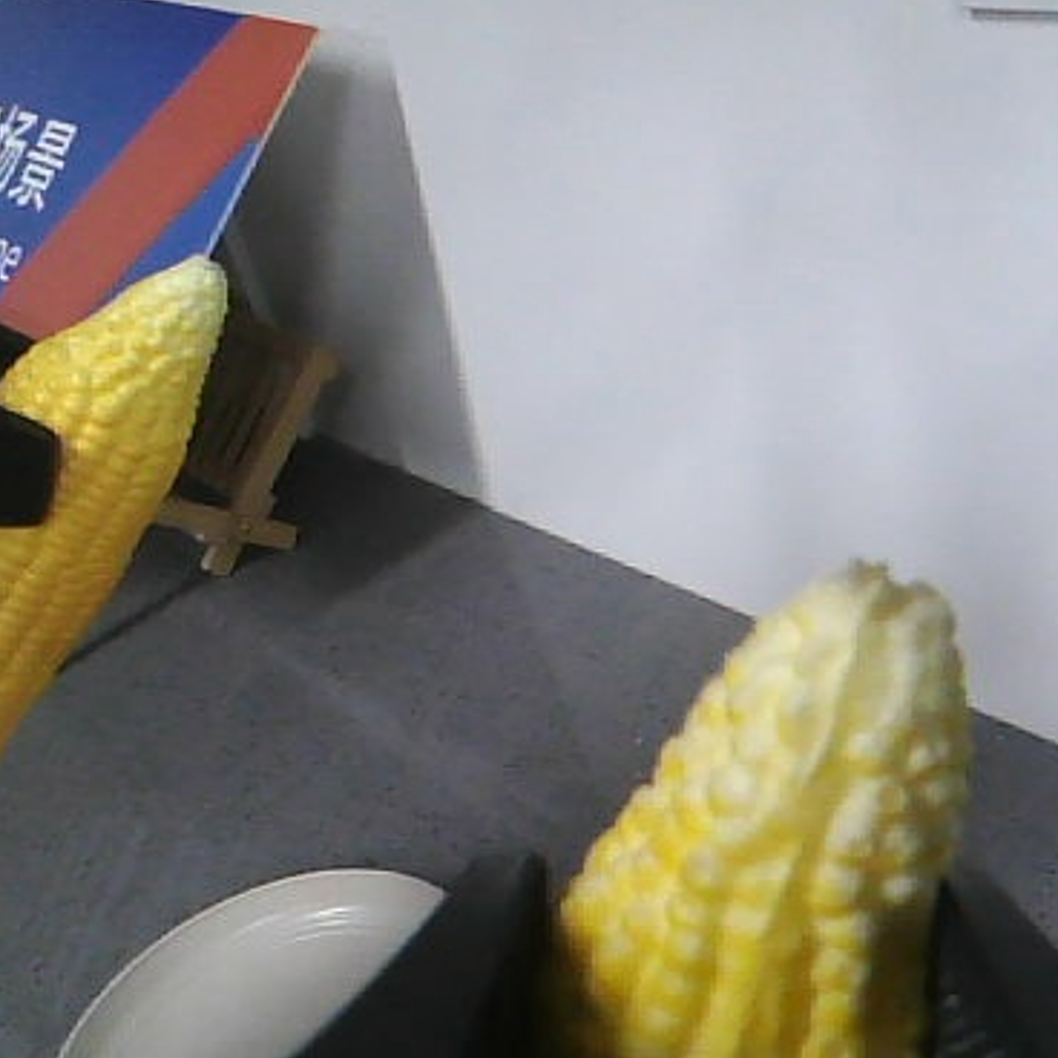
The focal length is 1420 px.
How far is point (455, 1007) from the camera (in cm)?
8.5
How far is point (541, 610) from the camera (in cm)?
88.2
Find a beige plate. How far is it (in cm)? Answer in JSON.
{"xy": [214, 1022], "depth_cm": 63.5}
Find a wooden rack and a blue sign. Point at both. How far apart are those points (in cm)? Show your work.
Wooden rack: at (245, 432), depth ≈ 101.0 cm
Blue sign: at (56, 150), depth ≈ 92.0 cm
Gap across the image ≈ 19.2 cm
Depth gap = 101.0 - 92.0 = 9.0 cm
Distance = sqrt(gap across the image^2 + depth gap^2) = sqrt(19.2^2 + 9.0^2) = 21.2 cm
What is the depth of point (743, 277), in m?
0.713
